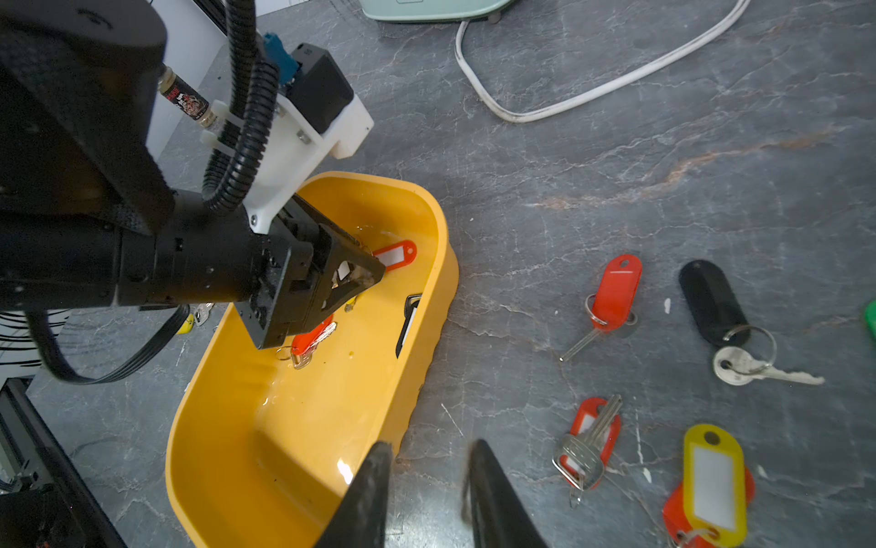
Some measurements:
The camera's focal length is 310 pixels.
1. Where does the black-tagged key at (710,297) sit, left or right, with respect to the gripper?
right
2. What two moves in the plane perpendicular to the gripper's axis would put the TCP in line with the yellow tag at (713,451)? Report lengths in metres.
right by 0.142 m and down by 0.056 m
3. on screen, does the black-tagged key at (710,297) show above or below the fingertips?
above
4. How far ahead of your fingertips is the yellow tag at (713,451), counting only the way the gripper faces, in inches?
1.5 in
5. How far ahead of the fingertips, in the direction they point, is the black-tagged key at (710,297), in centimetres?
9.0 cm
